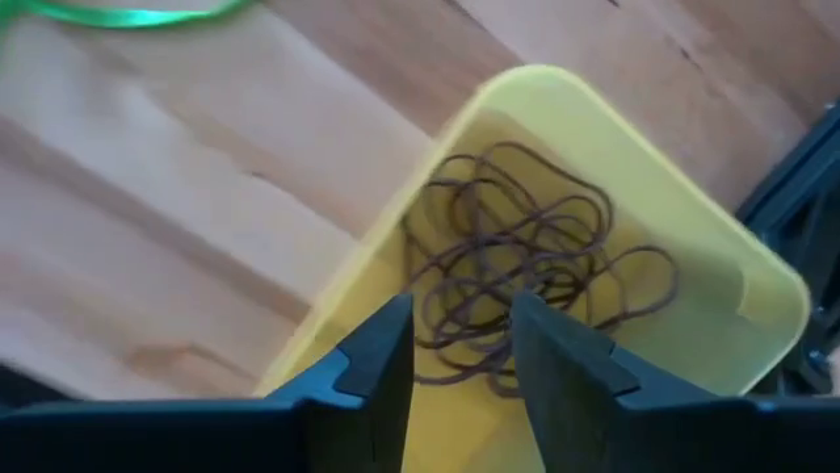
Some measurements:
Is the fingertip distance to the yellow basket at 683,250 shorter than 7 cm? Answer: no
